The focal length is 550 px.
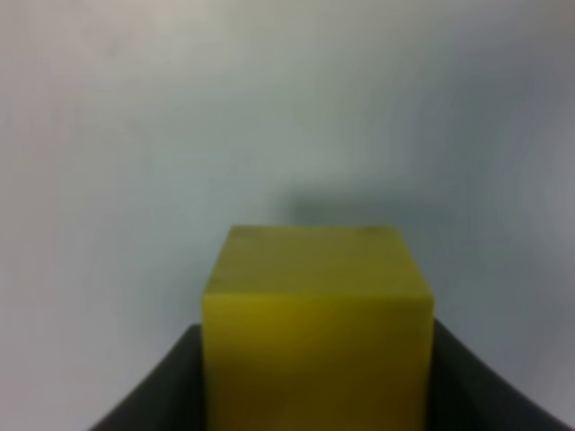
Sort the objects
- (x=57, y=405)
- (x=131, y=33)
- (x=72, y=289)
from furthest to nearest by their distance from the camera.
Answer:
(x=72, y=289), (x=131, y=33), (x=57, y=405)

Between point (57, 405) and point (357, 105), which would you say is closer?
point (57, 405)

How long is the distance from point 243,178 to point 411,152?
5.2cm

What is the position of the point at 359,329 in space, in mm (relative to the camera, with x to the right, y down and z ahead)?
(14, 23, 109)

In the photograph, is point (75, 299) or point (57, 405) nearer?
point (57, 405)

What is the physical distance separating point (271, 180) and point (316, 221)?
19mm

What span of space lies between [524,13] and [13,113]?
0.148 m

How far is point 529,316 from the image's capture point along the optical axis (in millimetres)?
187

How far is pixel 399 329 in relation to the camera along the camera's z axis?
10.9cm

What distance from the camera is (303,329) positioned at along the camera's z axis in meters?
0.109

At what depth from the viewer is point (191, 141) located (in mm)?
165

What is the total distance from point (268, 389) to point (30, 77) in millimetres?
111

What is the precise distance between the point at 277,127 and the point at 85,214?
2.56 inches

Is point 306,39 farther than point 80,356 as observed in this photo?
No

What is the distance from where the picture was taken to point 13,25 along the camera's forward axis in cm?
15.1

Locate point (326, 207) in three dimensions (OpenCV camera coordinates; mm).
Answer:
(12, -3, 171)

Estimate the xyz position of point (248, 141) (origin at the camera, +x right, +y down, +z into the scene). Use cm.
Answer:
(-1.2, -2.3, 16.5)

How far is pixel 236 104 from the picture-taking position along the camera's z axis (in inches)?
6.35

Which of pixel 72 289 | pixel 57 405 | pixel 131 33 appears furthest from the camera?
pixel 72 289

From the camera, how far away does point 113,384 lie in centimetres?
9.7

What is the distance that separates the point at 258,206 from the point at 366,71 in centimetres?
5.2

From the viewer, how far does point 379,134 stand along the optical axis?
165 mm

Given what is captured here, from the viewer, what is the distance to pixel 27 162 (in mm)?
164
